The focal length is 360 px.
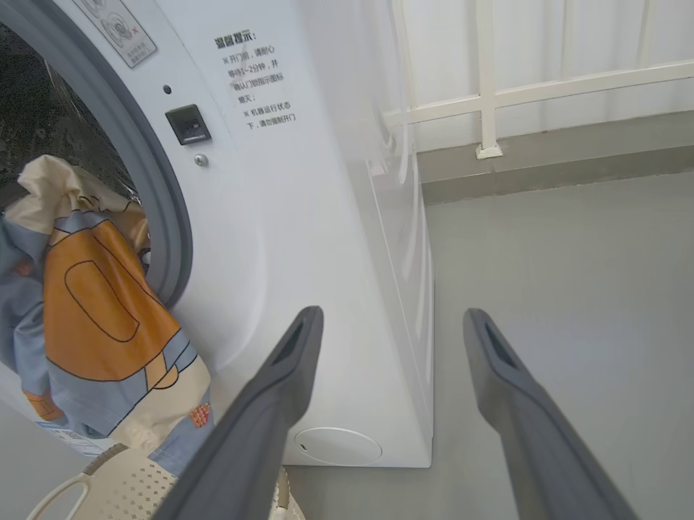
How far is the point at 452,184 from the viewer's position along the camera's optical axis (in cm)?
87.2

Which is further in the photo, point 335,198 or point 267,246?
point 267,246

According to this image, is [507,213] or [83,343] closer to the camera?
[83,343]

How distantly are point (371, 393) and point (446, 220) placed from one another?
0.614 m

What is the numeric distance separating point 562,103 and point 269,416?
42.17 inches

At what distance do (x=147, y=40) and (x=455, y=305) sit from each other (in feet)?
1.871

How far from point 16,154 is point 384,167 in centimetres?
52.6

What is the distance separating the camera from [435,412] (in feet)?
1.580

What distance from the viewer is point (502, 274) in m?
0.652

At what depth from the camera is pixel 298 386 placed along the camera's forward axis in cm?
8.0

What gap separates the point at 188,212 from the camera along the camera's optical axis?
265mm

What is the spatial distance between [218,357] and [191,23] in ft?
0.900

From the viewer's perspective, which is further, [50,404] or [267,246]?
[50,404]

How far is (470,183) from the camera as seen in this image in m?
0.860

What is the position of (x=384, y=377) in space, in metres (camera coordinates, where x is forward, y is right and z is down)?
(0.308, 0.034, 0.104)

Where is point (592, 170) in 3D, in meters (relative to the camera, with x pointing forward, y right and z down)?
(0.776, 0.586, -0.214)

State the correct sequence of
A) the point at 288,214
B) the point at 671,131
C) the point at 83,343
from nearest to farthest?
the point at 288,214 → the point at 83,343 → the point at 671,131

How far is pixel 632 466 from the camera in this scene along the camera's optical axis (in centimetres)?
34.9

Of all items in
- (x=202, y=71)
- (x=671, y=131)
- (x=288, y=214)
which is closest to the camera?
(x=202, y=71)

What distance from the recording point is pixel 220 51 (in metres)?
0.174

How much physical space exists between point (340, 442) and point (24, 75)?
0.646m

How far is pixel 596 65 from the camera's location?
74.3 centimetres

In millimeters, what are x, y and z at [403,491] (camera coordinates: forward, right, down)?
(413, 69, 279)
